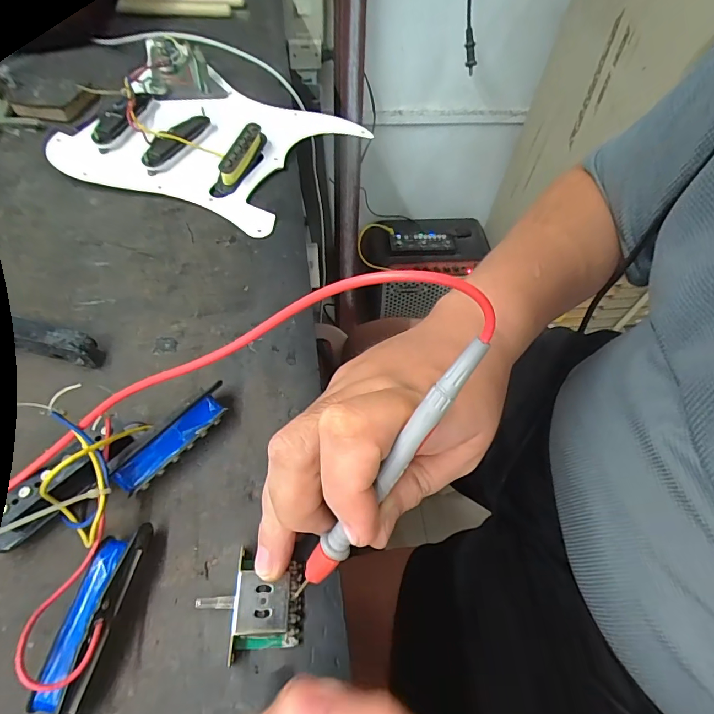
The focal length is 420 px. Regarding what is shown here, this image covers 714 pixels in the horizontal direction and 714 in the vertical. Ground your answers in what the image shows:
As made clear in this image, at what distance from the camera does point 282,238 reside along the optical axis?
33.4 centimetres

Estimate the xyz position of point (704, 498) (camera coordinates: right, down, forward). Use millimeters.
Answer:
(204, 83, 247)

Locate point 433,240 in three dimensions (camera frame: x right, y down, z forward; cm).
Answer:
(19.0, -28.9, 104.7)

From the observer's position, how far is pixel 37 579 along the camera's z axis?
198 mm

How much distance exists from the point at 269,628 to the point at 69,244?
29.9cm

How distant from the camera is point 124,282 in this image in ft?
0.978

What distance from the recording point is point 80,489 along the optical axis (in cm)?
20.9

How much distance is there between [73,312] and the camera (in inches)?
11.07

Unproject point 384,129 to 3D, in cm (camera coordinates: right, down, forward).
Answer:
(5.9, -48.9, 90.5)

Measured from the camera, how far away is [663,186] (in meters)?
0.287

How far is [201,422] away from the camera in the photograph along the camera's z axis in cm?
23.2

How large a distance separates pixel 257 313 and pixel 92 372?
0.106 metres

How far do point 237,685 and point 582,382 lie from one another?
1.182 feet

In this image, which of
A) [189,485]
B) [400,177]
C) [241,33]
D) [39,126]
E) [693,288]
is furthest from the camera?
[400,177]

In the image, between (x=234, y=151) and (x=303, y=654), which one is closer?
(x=303, y=654)

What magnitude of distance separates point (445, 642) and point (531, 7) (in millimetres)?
1070

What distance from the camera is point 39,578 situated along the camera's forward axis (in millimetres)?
198

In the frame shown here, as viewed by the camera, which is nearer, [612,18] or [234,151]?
[234,151]

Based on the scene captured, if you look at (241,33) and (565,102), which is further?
(565,102)

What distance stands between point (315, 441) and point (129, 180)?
307mm

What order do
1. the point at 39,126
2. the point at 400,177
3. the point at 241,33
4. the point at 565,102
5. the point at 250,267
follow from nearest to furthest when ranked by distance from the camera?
the point at 250,267, the point at 39,126, the point at 241,33, the point at 565,102, the point at 400,177

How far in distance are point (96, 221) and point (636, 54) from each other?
2.526 feet

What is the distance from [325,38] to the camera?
722 millimetres
